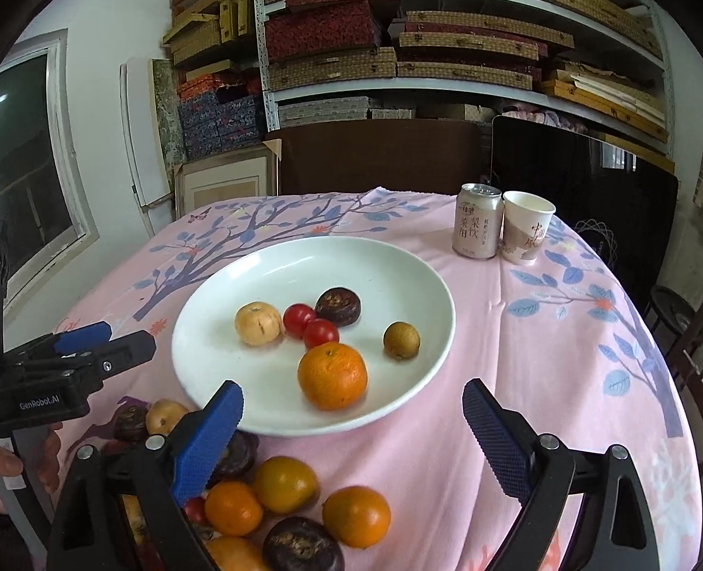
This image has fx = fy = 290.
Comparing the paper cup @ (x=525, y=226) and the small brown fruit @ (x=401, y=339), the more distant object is the paper cup.
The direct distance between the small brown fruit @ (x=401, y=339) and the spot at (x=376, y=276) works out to 11 cm.
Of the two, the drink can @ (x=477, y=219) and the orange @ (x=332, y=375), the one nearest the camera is the orange.
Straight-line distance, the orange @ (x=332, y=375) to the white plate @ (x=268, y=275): 19 cm.
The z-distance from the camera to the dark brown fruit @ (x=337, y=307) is 25 cm.
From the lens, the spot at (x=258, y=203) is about 59 cm away.
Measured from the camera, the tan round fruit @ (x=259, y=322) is 23 cm away.
